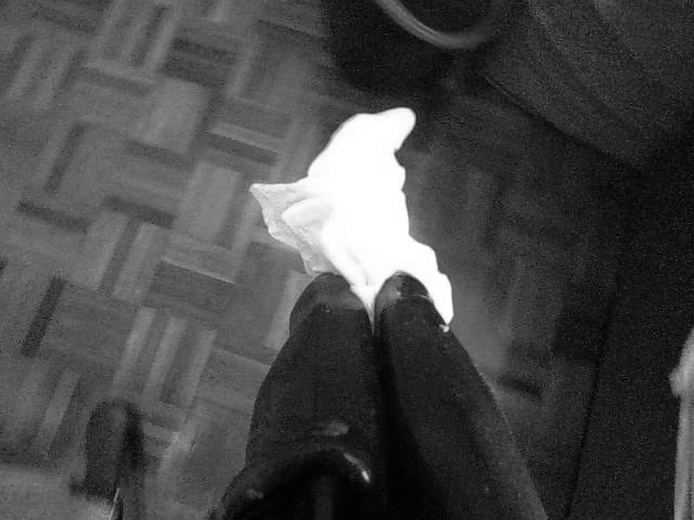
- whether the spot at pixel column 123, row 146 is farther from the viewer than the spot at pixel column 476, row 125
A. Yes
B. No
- B.
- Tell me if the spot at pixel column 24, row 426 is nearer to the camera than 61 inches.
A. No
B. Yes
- B.
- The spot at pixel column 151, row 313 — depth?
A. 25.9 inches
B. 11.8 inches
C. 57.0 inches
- A.
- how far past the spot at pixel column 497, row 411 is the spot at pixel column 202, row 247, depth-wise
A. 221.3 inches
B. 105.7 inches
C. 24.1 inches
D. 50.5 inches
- C.
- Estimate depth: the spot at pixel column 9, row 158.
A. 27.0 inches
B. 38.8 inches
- A.
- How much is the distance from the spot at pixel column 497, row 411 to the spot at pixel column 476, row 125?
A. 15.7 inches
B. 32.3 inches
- B.
